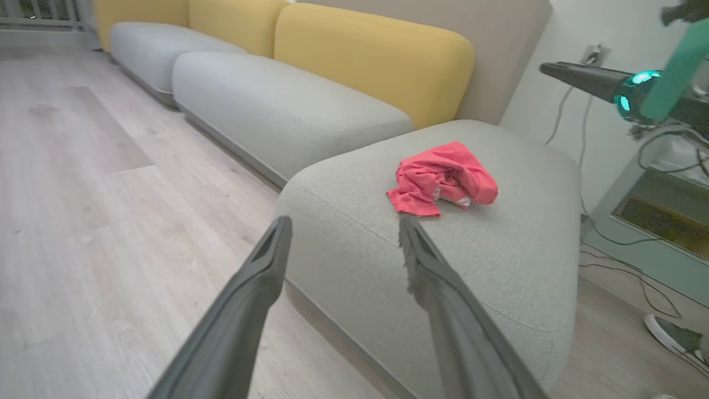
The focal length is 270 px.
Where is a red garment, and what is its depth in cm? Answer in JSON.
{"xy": [444, 173], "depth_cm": 48.0}
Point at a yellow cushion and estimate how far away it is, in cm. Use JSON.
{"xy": [402, 60], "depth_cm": 119.0}
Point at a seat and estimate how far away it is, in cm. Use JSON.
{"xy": [508, 240], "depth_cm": 45.0}
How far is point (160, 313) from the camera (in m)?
0.585
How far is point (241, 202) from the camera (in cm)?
96.6
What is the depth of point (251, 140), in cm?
103.9
